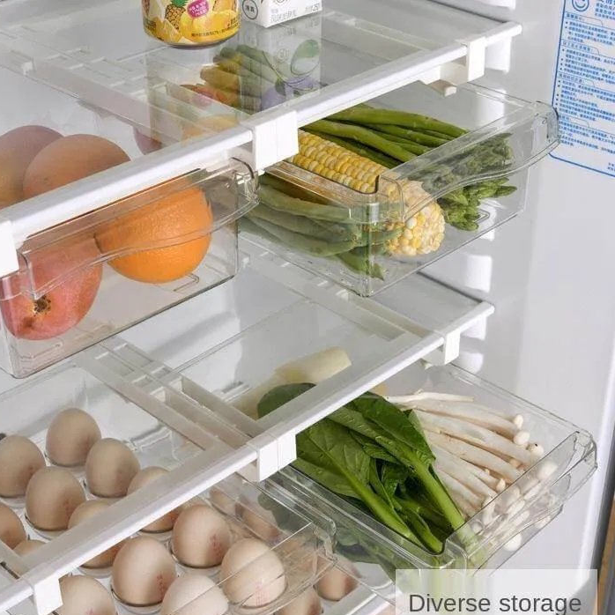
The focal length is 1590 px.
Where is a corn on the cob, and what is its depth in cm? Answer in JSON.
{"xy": [370, 182], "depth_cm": 111.6}
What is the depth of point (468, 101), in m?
1.217
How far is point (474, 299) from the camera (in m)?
1.362
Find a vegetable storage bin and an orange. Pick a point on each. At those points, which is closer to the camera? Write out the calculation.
Vegetable storage bin: at (494, 515), depth ≈ 122.4 cm
Orange: at (159, 237), depth ≈ 100.4 cm
Compare the depths: 100.4 < 122.4
Closer to the camera: orange
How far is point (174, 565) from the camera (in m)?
1.201
